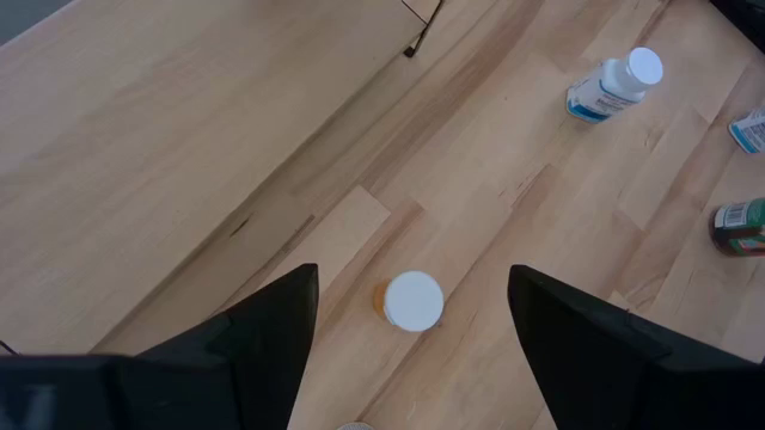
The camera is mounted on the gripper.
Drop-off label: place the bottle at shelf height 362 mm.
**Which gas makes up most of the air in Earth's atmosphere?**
Nitrogen makes up most of the air in Earth's atmosphere.

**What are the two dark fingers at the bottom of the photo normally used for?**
Gripping and picking up objects

**Depth estimate for the small orange white-capped bottle @ column 415, row 302, please. Tell me briefly.**
Maybe 29.0 cm.

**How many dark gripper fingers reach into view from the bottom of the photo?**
Two gripper fingers

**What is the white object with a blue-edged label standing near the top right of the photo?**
It is a small white plastic bottle with a white cap.

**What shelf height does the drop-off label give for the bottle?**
The label gives a shelf height of 362 mm.

**Does the small orange white-capped bottle @ column 415, row 302 measure less than 12 cm from side to side?**
yes

